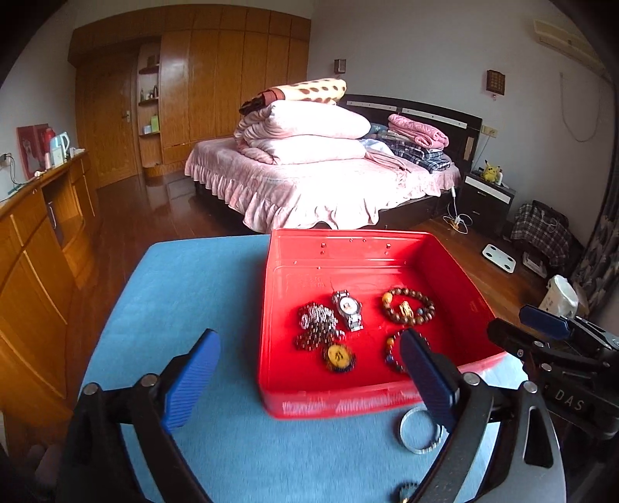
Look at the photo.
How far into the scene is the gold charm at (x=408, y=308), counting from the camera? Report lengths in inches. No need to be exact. 12 in.
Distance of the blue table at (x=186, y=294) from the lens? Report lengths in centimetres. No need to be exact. 30 cm.
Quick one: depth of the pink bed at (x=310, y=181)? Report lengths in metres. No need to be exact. 0.92 m.
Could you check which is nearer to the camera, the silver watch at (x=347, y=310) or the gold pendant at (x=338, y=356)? The gold pendant.
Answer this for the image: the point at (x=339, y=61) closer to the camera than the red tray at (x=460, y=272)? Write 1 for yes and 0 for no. 0
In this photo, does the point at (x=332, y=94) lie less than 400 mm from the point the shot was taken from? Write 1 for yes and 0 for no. 0
